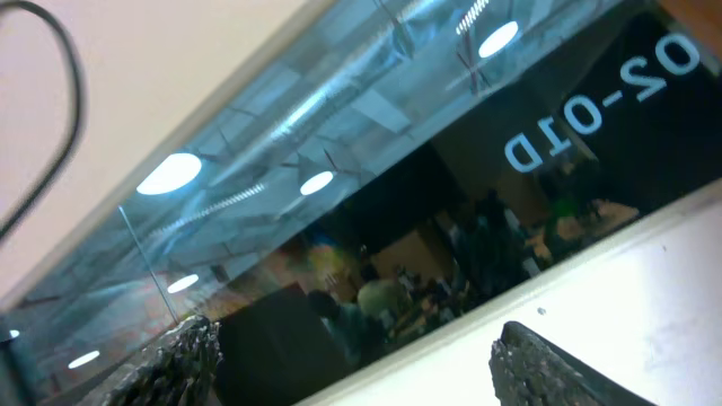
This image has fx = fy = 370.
Which is further into the scene, point <19, 55> or point <465, 323>?
point <19, 55>
Estimate the distance from the camera to point <32, 241>. Report lengths in m. Leave out the unit.
1.3
Under 1 metre from the camera, point <257, 319>? Yes or no?
no
Point <36, 240> or point <79, 18>: which one is nearer the camera?
point <79, 18>
Could you work out the distance between point <36, 240> and point <465, 323>, in m? Leave out the unit.
1.5
What's the range from the camera to point <71, 305>, in m? Leave out the unit.
2.6
